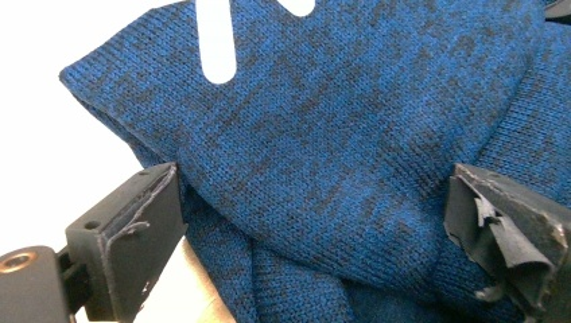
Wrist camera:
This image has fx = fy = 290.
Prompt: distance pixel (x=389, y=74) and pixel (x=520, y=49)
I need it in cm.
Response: 5.5

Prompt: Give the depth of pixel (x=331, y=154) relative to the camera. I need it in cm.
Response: 9.7

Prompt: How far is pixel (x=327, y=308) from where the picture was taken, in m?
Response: 0.086

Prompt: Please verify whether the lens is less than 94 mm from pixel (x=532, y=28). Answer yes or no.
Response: no

